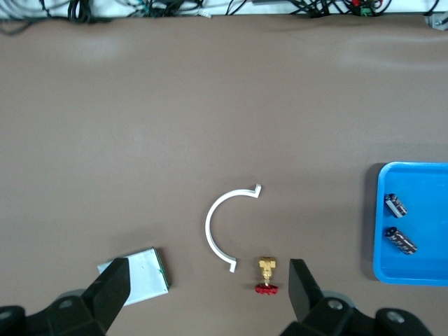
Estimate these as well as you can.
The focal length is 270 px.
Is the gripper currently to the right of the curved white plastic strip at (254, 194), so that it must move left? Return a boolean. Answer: false
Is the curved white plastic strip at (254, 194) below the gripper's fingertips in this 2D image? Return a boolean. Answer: false
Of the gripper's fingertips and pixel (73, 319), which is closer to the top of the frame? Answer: the gripper's fingertips
